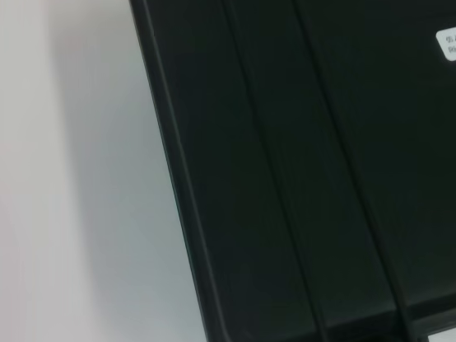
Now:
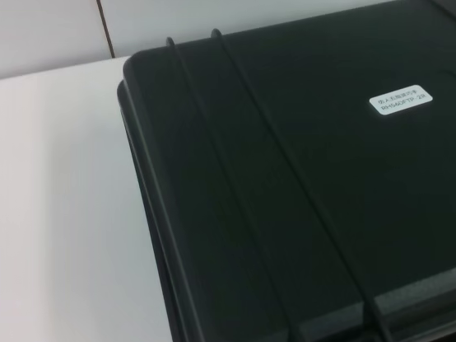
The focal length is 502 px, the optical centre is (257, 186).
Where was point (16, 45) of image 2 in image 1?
out of view
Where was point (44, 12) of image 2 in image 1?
out of view
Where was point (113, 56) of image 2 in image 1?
out of view
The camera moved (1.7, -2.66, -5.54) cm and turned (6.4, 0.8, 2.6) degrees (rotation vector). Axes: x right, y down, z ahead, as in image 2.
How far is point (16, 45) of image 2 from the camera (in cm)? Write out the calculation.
Match in image 1: out of view, so can't triangulate
Depth by eye ≈ 37.0 cm
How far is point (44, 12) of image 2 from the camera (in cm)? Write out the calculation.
Match in image 1: out of view, so can't triangulate
Depth by eye ≈ 35.3 cm
